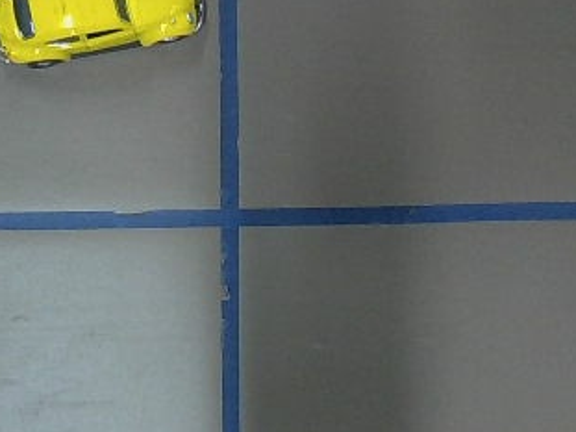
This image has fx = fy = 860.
What's the camera's distance to the spot at pixel <171, 82> in cm?
Answer:
48 centimetres
what is distance between the spot at pixel <436, 164> and the spot at pixel <560, 65>
Give it in cm.
Answer:
9 centimetres
How far is the spot at pixel <262, 197> away from the spot at pixel <343, 217> in cm?
Answer:
5 centimetres
Check: the spot at pixel <249, 82> nearer than 20 centimetres to camera? Reply YES or NO.
Answer:
NO
